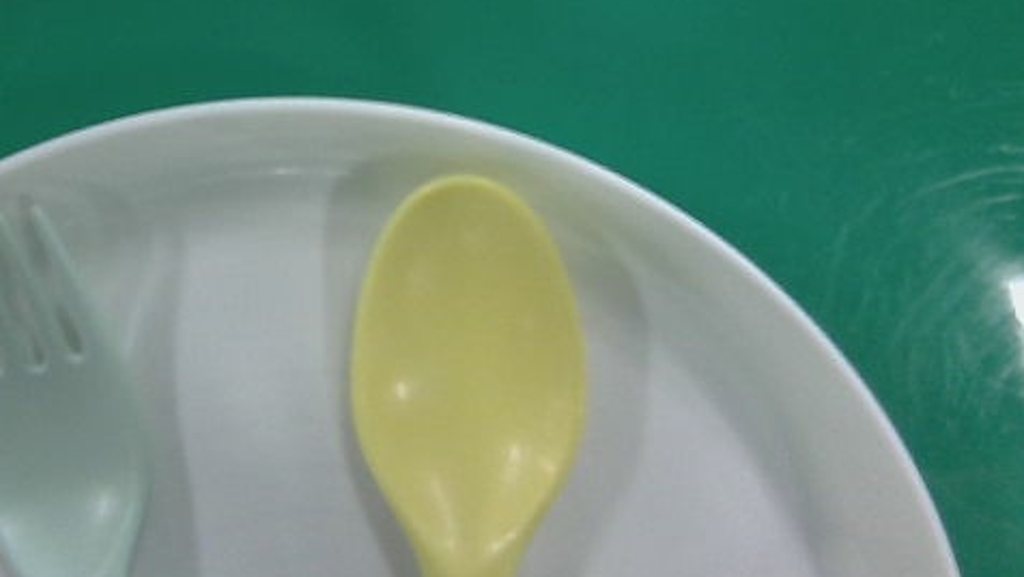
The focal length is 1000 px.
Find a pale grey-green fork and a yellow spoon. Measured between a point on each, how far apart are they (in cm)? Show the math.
Pale grey-green fork: at (31, 442), depth ≈ 14.7 cm
Yellow spoon: at (472, 375), depth ≈ 14.0 cm
Gap in the image plane ≈ 6.5 cm
Depth gap = 14.7 - 14.0 = 0.7 cm
Distance = sqrt(gap in the image plane^2 + depth gap^2) = sqrt(6.5^2 + 0.7^2) = 6.5 cm
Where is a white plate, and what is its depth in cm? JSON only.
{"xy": [762, 487], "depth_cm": 14.5}
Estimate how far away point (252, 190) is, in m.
0.145
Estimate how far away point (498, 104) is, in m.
0.154
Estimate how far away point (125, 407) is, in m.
0.147
